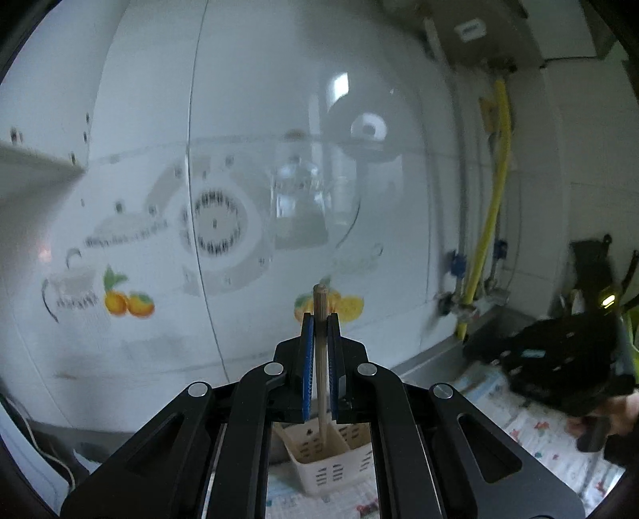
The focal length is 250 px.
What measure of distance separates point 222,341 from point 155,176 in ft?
0.64

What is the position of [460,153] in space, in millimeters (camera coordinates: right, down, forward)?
(255, -194, 372)

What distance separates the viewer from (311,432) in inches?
10.19

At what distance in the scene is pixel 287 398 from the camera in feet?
0.23

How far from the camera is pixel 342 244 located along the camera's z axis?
301 mm

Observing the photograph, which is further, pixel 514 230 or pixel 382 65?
pixel 514 230

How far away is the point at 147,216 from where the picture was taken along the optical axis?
0.658 ft

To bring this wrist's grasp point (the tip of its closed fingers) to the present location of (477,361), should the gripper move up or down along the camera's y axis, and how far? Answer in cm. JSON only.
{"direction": "down", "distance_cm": 5.9}

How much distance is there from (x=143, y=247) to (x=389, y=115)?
350 mm

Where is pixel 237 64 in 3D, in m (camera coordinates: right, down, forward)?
(-0.096, -0.221, 0.203)

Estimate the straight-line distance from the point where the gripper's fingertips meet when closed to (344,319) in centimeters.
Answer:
20.1

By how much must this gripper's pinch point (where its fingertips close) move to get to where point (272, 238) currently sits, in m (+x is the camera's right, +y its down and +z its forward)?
(-0.054, -0.056, 0.132)

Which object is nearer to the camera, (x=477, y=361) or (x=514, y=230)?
(x=477, y=361)

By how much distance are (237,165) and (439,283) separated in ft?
1.21

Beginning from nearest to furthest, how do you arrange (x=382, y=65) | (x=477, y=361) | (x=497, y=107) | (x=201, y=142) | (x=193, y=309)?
(x=477, y=361)
(x=201, y=142)
(x=193, y=309)
(x=382, y=65)
(x=497, y=107)

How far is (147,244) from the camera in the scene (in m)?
0.20

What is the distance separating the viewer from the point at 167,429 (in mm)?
47

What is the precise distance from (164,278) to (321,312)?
0.622 ft

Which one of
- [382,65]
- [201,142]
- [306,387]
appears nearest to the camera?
[306,387]

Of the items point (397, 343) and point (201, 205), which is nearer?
point (201, 205)

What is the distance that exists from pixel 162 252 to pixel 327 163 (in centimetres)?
20.8

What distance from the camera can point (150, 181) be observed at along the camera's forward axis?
195 mm

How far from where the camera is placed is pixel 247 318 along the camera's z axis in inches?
10.50

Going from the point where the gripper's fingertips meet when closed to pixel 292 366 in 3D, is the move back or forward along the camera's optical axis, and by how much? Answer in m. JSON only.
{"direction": "back", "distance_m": 0.047}

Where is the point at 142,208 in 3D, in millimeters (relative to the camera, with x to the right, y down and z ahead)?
(-181, -50, 196)

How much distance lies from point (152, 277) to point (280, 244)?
5.76 inches

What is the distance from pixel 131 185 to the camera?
186 mm
